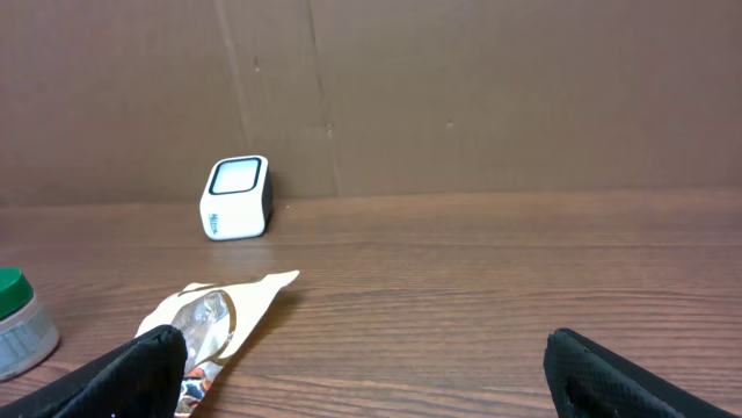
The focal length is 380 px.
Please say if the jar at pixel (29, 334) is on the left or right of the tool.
left
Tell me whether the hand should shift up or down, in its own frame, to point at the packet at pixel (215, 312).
down
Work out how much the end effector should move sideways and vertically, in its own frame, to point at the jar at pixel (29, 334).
left by 31 centimetres, down by 18 centimetres
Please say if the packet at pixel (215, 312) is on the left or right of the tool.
left
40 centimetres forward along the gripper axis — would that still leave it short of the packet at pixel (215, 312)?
no
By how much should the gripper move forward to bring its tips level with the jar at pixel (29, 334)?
19 centimetres
